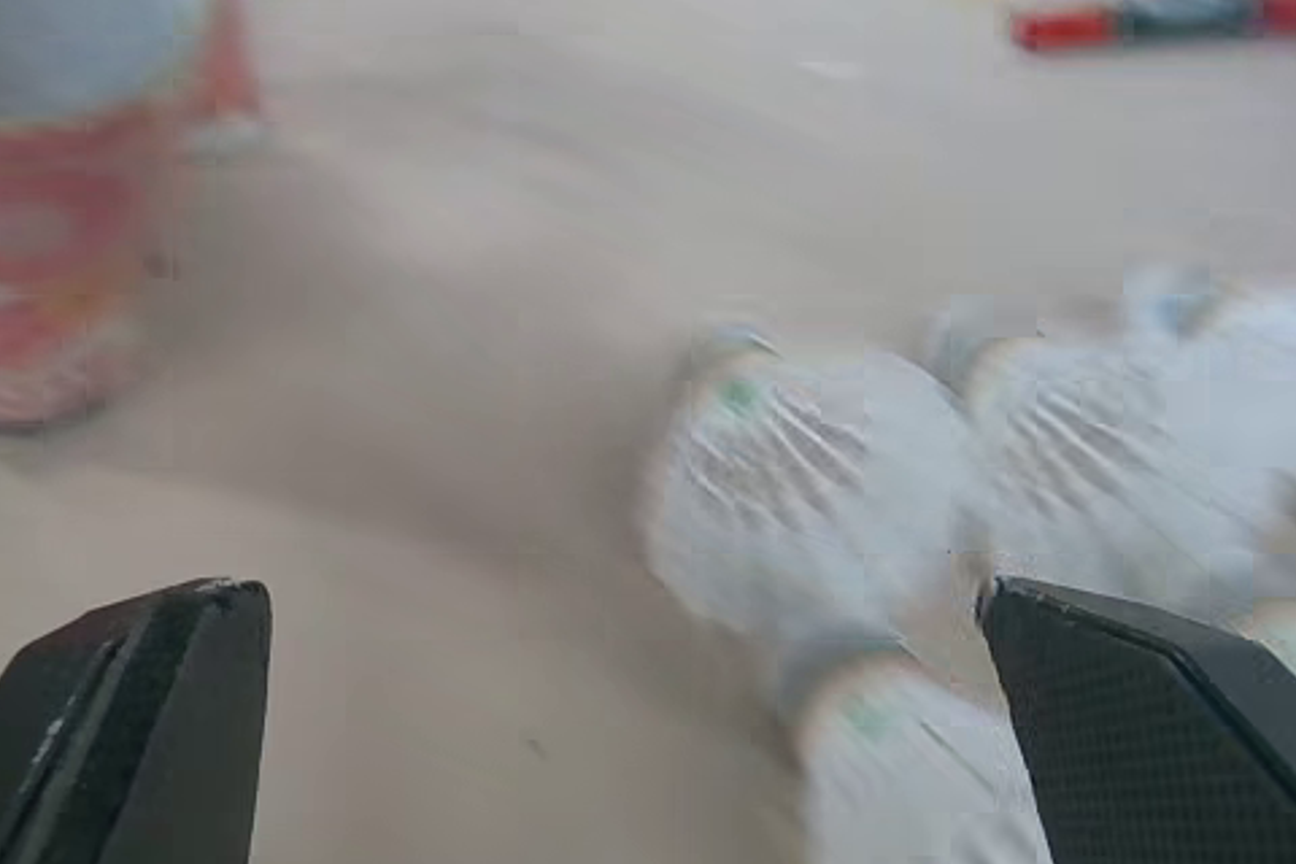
(1) open gripper how much for the white shuttlecock at (808, 490)?
A. 3.9 in
B. 2.5 in
Solution: B
